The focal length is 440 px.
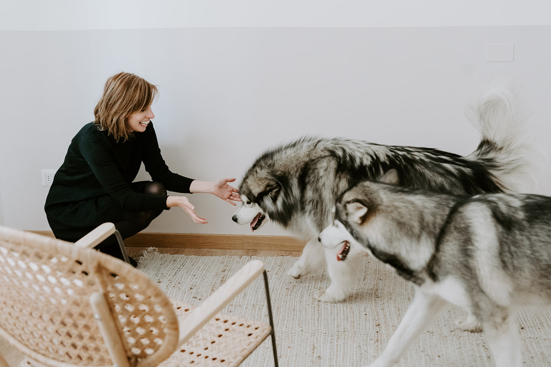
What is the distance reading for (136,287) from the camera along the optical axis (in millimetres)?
786

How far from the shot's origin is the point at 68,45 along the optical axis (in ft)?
7.69

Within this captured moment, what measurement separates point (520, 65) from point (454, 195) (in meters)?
1.19

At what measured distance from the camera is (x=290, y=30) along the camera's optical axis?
86.5 inches

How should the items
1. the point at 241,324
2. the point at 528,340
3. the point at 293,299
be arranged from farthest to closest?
1. the point at 293,299
2. the point at 528,340
3. the point at 241,324

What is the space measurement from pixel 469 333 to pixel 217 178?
144cm

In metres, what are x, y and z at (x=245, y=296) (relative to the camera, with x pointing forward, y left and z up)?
(2.09, 0.14, -0.53)

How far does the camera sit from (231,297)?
92cm

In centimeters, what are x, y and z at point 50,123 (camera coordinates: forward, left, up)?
(246, 125, 33)

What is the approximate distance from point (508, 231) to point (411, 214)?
0.82 ft

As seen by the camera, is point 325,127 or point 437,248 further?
point 325,127

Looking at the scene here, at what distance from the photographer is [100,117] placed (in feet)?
6.62

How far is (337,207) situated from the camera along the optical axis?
1361mm

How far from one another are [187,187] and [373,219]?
124 cm

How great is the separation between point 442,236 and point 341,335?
30.4 inches

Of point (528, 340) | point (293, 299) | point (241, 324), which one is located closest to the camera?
point (241, 324)

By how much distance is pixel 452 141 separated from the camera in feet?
7.32

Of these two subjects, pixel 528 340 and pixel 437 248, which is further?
pixel 528 340

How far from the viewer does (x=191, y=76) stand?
2.32 meters

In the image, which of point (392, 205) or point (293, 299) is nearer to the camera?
point (392, 205)

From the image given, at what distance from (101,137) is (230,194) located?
659 mm

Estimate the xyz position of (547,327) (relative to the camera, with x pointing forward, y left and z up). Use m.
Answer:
(1.81, -1.11, -0.59)

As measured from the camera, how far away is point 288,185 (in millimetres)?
1854
